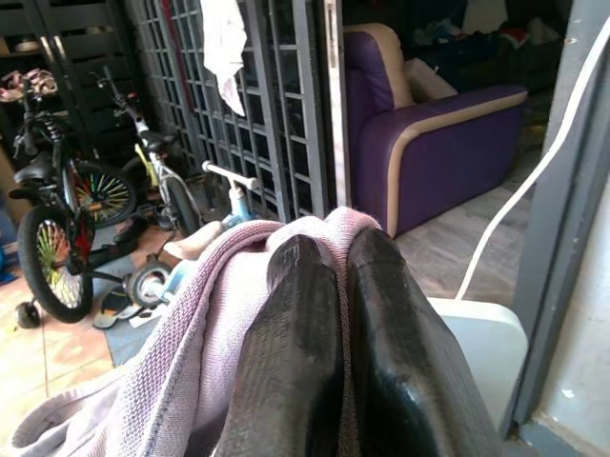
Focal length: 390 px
Which one is closer to the lens, point [33, 257] or point [211, 370], in this image?
point [211, 370]
Of point [234, 205] and point [233, 303], which has the smaller depth?
point [233, 303]
How far off is point [217, 361] from whoever took this picture? (in metres) Number only.
0.091
What's the z-distance of point [250, 103] from the camera? (in metres) Number only.
1.341
For this image, determine the depth of point [513, 331]. (in metres) Number only.
0.386
